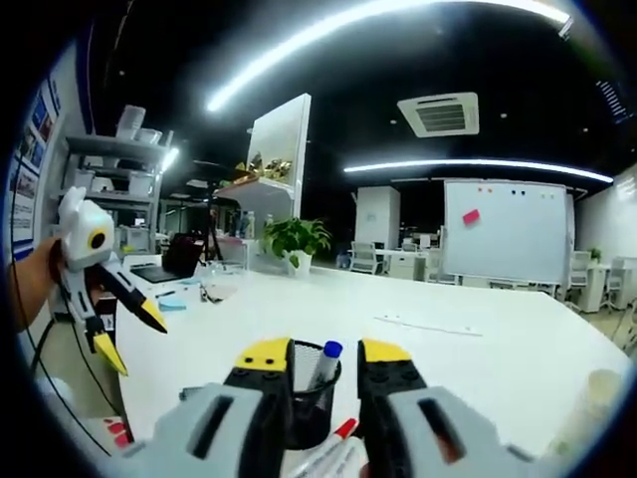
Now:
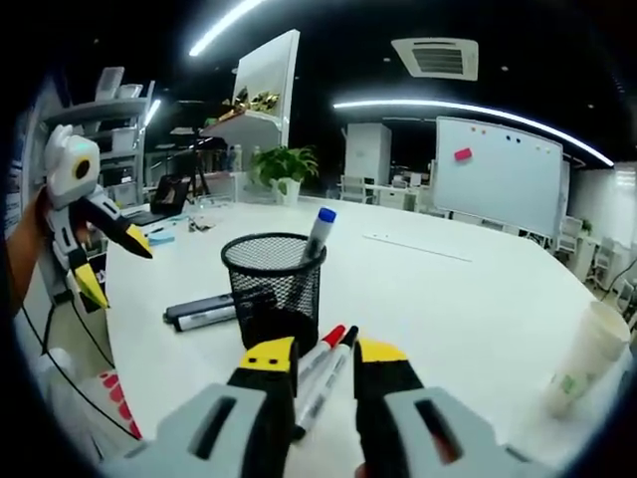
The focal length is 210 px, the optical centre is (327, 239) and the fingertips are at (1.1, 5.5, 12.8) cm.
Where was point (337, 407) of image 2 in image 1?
out of view
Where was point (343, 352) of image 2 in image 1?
[354, 443]
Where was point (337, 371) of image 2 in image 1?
[347, 460]
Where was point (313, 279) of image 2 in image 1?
[326, 392]
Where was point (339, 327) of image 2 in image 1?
[351, 420]
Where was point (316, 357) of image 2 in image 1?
[328, 448]
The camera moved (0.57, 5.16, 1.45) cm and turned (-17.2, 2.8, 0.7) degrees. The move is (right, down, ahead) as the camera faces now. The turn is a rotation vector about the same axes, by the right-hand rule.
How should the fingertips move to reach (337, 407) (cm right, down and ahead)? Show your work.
Same point in image 1: out of view, so can't triangulate
Estimated depth ~ 12.2 cm
Right of the camera ~ 0.8 cm
Down from the camera ~ 12.8 cm
From the fingertips = (right, down, depth) - fingertips = (0.8, 12.8, 12.2) - (1.1, 5.5, 12.8) = (-0.3, 7.3, -0.6) cm
Between the fingers? no
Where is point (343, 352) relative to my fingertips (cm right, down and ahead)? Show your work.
Same point in image 1: (354, 443)
Lens distortion: too large to triangulate
Estimated depth ~ 16.9 cm
Right of the camera ~ 1.4 cm
Down from the camera ~ 10.1 cm
From the fingertips = (right, down, depth) - fingertips = (1.4, 10.1, 16.9) - (1.1, 5.5, 12.8) = (0.3, 4.6, 4.1) cm
Between the fingers? no
